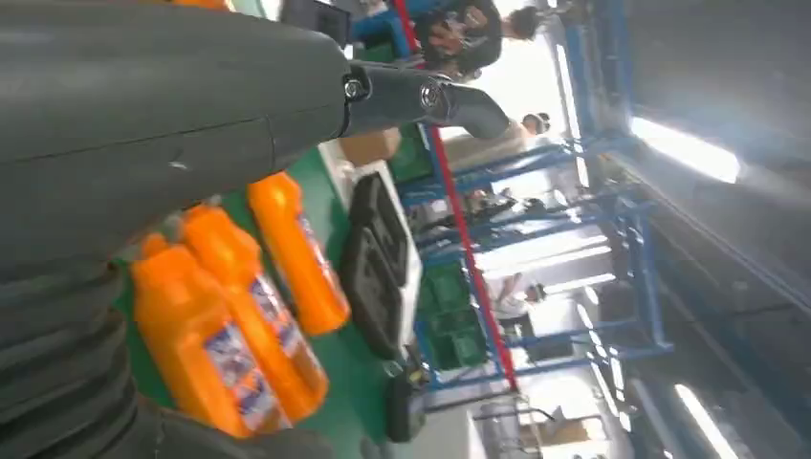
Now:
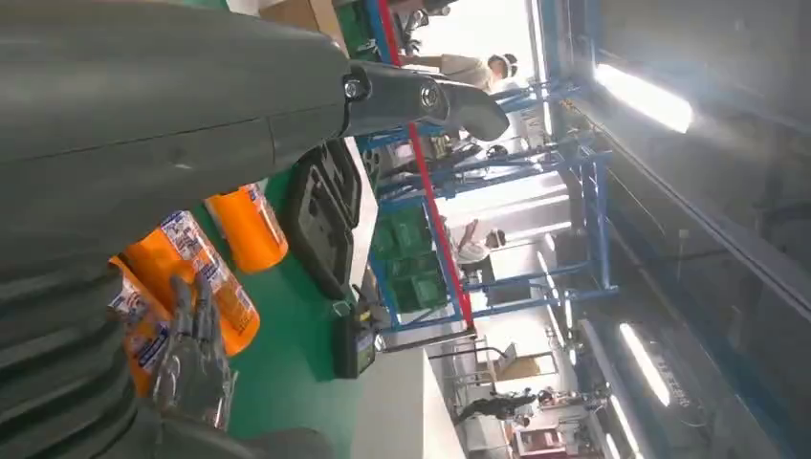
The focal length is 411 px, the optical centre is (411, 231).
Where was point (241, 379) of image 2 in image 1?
hidden
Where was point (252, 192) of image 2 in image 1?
[318, 258]
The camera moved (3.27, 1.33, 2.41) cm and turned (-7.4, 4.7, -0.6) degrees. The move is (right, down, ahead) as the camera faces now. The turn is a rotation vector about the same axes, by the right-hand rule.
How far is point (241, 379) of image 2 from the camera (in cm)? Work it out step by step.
Match in image 1: hidden, so can't triangulate
Depth by eye ≈ 51.7 cm
